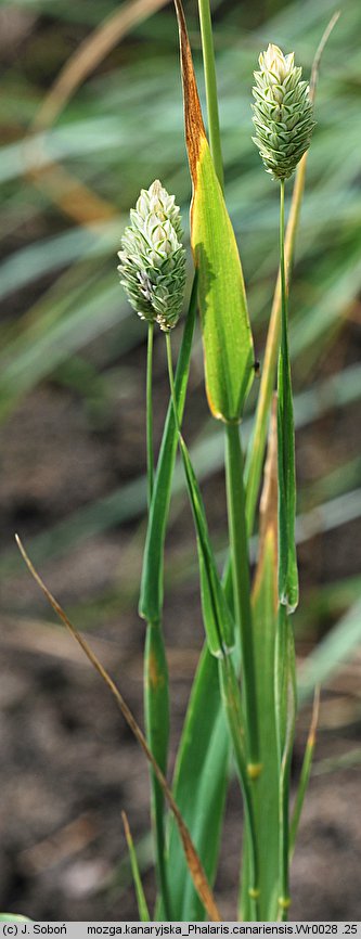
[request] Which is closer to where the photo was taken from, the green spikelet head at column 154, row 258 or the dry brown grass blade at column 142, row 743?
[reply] the green spikelet head
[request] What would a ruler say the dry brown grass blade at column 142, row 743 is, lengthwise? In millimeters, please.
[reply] 106 millimeters
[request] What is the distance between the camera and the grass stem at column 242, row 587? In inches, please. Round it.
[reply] 13 inches
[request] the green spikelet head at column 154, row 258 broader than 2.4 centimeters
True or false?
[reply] false
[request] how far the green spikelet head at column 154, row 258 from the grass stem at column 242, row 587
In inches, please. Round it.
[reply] 3 inches
